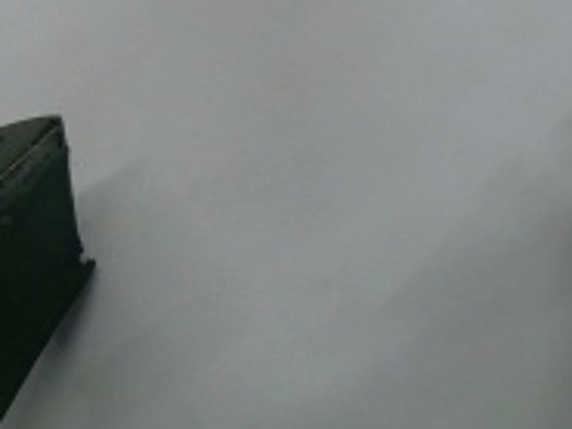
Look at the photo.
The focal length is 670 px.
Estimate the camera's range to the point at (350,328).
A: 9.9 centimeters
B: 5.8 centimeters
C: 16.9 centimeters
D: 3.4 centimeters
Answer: A
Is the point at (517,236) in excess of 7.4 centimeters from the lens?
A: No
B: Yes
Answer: B
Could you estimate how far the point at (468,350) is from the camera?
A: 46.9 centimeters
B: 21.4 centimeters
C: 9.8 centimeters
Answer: C
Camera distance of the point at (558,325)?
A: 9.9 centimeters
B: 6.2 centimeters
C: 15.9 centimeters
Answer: A
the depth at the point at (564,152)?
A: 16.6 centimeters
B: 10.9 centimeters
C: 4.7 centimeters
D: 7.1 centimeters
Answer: B
